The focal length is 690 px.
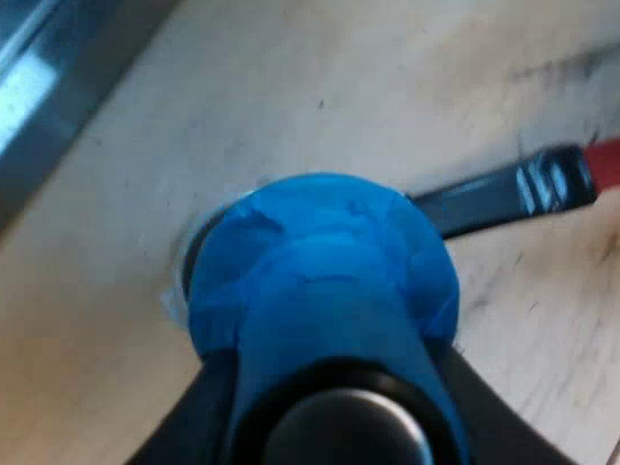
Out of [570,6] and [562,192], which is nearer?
[562,192]

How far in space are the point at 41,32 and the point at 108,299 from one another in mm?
98

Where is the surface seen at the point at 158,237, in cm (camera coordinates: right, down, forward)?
(-5.8, 0.2, 26.6)

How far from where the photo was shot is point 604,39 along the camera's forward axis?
0.304 metres

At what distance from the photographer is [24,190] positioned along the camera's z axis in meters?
0.232

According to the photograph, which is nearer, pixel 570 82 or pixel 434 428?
pixel 434 428

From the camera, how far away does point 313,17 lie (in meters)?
0.288

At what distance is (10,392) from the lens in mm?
251

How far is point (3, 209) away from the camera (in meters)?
0.227

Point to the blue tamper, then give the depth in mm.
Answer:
(320, 274), 104 mm

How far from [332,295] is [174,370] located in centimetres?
17.8

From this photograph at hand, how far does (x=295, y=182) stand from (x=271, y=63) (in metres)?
0.170

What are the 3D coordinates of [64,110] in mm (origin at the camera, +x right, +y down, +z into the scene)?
(-81, -40, 229)

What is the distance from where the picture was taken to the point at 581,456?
0.277 meters

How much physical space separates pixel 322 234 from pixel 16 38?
14.9 centimetres

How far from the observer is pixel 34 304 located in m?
0.257

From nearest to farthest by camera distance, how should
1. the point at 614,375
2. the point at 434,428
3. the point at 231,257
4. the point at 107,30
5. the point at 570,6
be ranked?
the point at 434,428 → the point at 231,257 → the point at 107,30 → the point at 614,375 → the point at 570,6

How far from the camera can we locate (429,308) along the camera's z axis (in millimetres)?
123
